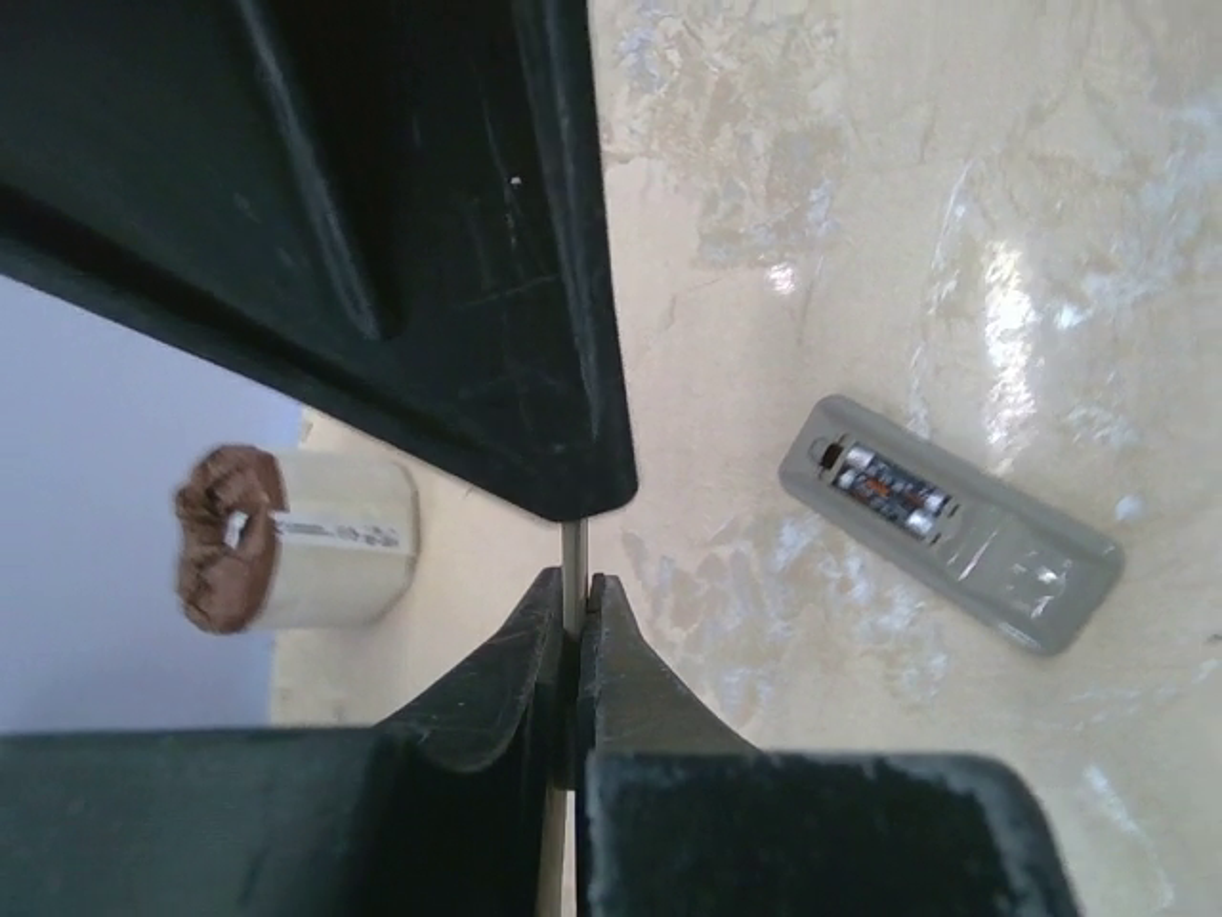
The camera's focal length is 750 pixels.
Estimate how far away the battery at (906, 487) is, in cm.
30.1
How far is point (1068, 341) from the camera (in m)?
0.286
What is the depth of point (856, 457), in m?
0.310
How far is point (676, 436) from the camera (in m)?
0.394
